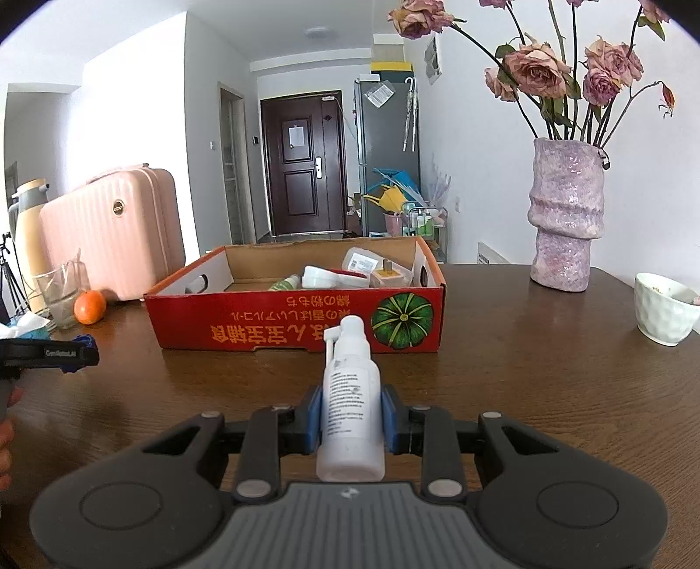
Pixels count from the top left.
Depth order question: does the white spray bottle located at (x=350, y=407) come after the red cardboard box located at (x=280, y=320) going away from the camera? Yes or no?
No
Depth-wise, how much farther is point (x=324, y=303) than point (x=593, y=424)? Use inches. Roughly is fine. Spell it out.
Four inches
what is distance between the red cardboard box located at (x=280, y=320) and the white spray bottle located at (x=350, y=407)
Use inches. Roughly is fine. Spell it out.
Eight inches
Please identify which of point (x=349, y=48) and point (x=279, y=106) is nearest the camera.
Point (x=349, y=48)
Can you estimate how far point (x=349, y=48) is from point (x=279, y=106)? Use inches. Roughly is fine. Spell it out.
Fifty-one inches
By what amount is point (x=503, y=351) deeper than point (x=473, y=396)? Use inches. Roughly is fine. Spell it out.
Two inches
